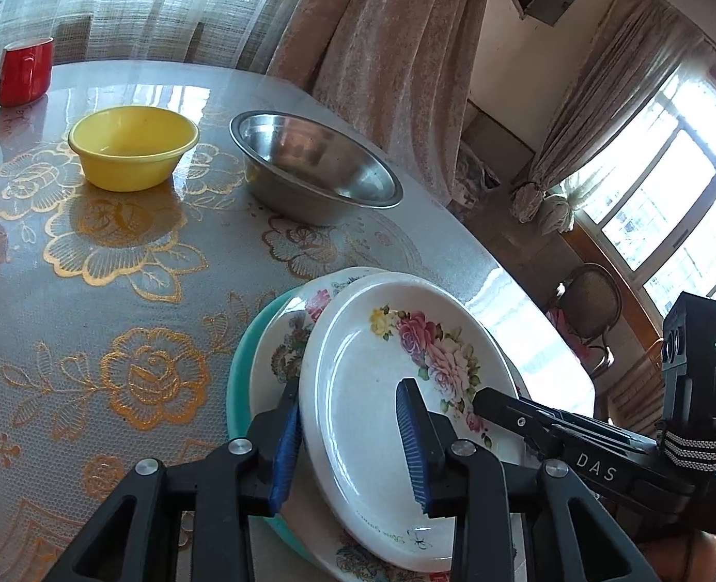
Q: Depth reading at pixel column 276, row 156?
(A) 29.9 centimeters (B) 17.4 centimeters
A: (A) 29.9 centimeters
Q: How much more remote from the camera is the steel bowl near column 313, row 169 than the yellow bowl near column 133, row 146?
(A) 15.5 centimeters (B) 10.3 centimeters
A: (B) 10.3 centimeters
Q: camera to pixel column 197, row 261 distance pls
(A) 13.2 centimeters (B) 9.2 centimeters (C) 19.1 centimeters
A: (C) 19.1 centimeters
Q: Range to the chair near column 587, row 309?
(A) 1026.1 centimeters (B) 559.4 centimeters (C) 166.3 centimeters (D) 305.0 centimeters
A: (C) 166.3 centimeters
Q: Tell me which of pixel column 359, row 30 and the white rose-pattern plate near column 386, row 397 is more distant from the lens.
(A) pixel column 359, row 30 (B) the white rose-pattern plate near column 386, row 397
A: (A) pixel column 359, row 30
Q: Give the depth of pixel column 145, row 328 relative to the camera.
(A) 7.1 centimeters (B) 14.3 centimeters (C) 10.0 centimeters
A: (B) 14.3 centimeters
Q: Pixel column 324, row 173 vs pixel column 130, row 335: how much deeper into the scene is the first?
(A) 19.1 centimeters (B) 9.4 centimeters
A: (A) 19.1 centimeters
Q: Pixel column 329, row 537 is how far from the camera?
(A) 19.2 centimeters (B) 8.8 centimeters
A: (B) 8.8 centimeters
